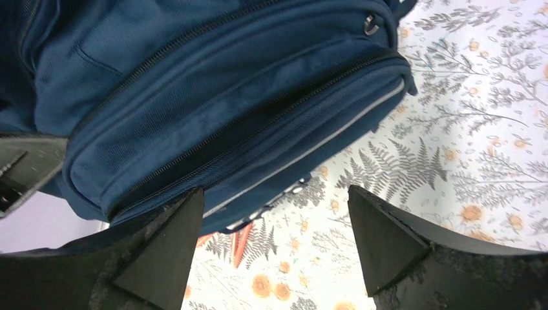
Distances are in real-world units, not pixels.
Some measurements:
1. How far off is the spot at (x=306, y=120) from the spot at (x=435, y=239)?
About 103 mm
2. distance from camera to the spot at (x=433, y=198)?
About 386 mm
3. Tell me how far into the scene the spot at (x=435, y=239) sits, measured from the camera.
About 76 mm
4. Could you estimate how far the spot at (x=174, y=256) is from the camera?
About 107 mm
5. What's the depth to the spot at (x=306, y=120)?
About 165 mm
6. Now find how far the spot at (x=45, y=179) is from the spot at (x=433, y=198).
About 433 mm
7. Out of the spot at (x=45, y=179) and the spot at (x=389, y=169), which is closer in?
The spot at (x=45, y=179)
